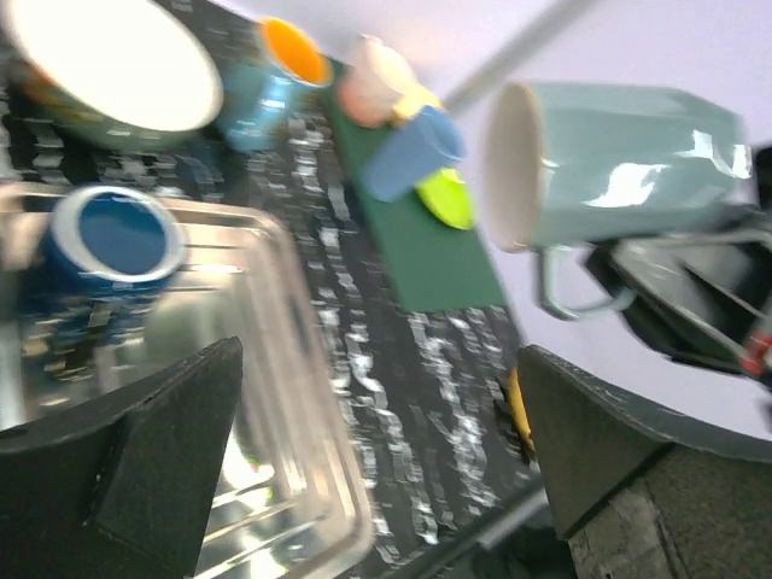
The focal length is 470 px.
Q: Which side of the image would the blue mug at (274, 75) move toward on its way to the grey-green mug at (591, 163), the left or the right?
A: Right
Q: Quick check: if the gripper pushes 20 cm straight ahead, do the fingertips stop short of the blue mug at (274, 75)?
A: Yes
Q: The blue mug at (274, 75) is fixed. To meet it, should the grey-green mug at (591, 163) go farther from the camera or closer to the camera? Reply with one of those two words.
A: Farther
